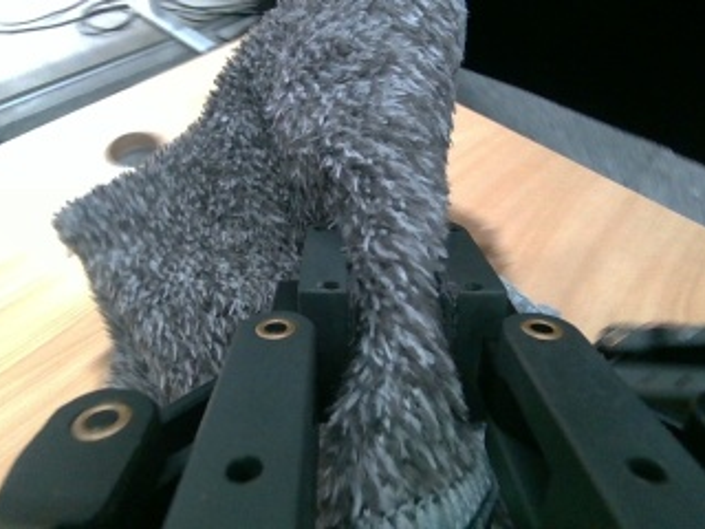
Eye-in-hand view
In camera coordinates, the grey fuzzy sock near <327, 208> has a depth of 4.1 inches.
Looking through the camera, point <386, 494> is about 2.9 inches away.
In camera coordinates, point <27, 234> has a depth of 13.4 inches.
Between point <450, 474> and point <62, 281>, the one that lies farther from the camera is point <62, 281>.
